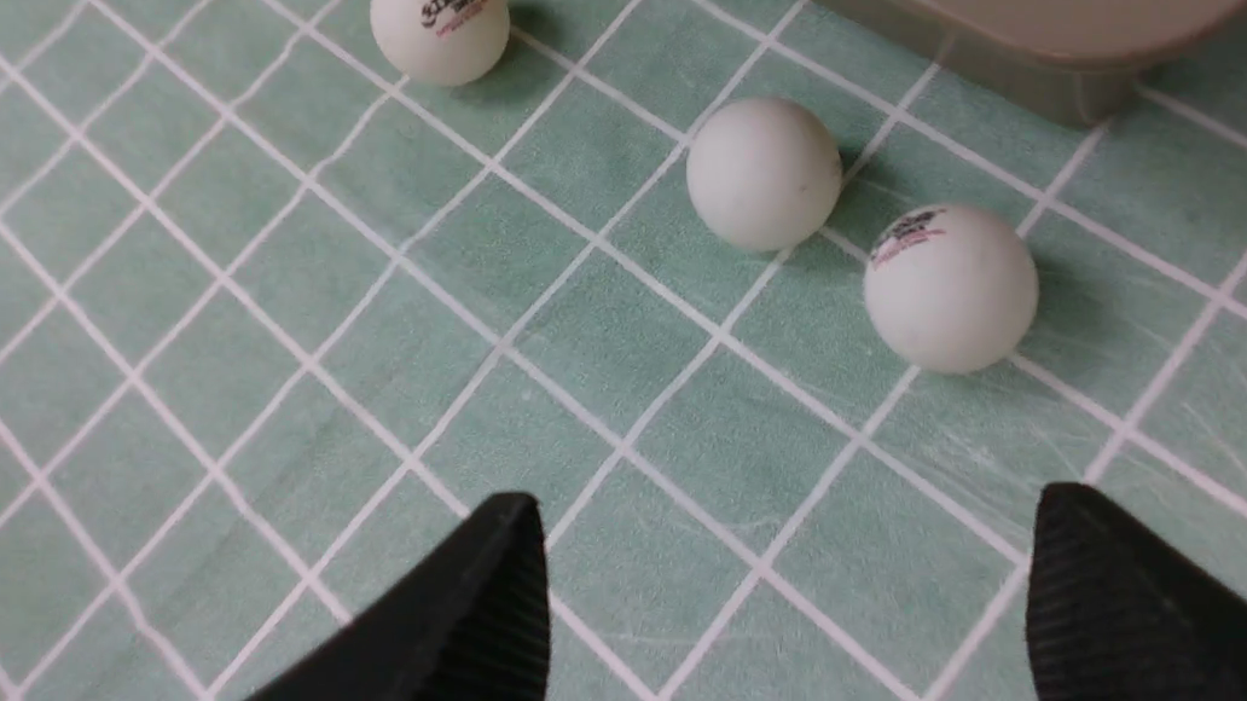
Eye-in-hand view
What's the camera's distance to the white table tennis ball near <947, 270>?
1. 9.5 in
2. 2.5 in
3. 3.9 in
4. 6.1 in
1. 9.5 in
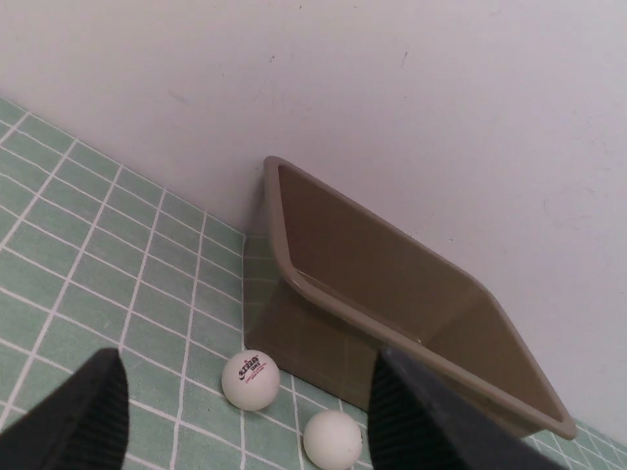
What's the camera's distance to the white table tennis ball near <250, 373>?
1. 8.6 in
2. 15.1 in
2. 15.1 in
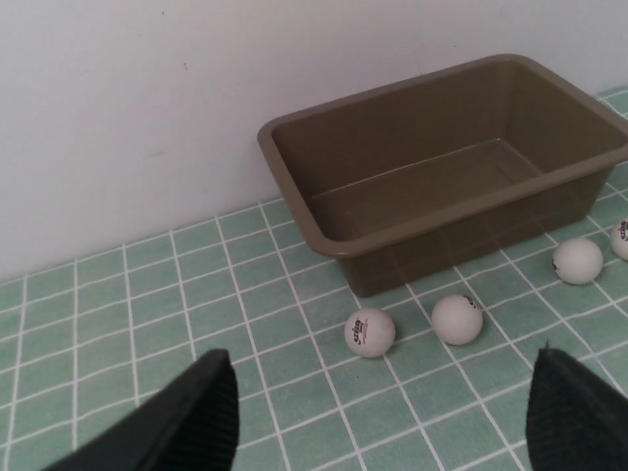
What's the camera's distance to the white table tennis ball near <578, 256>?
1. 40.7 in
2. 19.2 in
2. 19.2 in
